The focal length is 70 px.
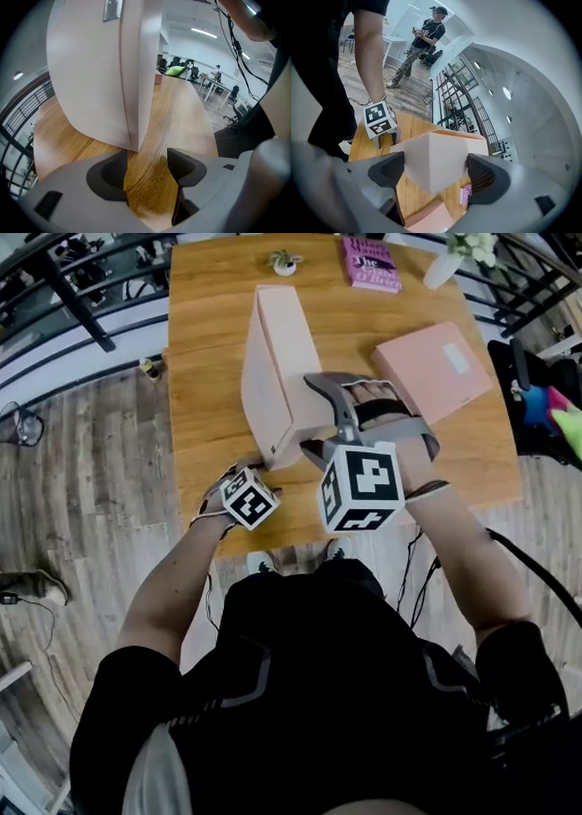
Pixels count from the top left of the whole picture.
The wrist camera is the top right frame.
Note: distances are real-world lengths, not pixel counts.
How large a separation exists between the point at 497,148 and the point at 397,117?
716.2cm

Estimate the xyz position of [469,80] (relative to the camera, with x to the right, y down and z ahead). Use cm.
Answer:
(330.7, -392.2, 585.7)

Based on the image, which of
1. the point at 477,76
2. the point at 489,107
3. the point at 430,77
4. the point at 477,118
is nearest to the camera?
the point at 477,118

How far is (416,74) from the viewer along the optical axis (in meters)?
2.16

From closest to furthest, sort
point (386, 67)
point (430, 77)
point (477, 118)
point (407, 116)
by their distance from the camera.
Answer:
point (407, 116) < point (477, 118) < point (386, 67) < point (430, 77)

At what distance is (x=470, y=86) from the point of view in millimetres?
6521

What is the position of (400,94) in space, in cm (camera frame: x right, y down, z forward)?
(-79.1, -56.1, 139.1)

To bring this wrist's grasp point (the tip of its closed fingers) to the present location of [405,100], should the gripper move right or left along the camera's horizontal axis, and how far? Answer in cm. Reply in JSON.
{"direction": "left", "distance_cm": 66.7}

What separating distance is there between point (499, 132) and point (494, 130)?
50.1 cm

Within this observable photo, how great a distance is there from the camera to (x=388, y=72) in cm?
143.0

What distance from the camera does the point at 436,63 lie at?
2.53 m

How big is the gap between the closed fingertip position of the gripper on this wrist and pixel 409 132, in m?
0.31

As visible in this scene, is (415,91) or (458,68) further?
(458,68)

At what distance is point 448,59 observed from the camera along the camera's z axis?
74.52 inches

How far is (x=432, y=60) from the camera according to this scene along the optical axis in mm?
2800

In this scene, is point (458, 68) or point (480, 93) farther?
point (480, 93)

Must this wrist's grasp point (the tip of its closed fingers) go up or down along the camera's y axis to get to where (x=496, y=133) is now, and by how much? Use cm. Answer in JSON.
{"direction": "down", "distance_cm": 115.8}

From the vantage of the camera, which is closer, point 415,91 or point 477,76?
point 415,91

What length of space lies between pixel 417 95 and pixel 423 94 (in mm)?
209

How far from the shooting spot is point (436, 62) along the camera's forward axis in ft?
8.48

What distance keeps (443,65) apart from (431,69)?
0.89 m

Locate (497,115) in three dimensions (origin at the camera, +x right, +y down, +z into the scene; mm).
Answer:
(5503, -325, 4921)

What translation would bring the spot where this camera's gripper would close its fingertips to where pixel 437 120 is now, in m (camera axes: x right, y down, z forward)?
(0.044, -0.030, 1.511)

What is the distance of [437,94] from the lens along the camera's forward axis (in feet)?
7.02

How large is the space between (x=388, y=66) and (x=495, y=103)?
802.1 cm

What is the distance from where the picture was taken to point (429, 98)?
169.4cm

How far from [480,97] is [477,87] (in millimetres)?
1080
